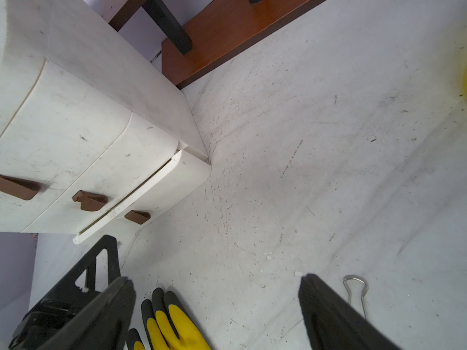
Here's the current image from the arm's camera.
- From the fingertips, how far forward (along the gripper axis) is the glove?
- 88 millimetres
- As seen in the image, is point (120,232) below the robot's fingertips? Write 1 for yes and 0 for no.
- 0
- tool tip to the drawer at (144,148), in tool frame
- left by 85 millimetres, up by 6 millimetres, forward by 161 millimetres
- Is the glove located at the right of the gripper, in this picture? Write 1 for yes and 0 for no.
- 0
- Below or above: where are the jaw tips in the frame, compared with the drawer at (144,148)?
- below
